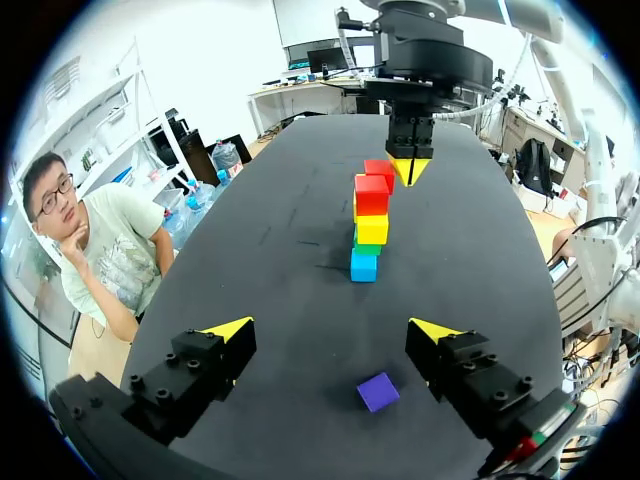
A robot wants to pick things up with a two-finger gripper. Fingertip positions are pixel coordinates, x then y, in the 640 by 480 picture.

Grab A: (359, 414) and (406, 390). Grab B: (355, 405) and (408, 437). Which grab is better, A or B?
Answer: A

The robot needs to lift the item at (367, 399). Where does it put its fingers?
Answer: [[353, 404], [399, 379]]

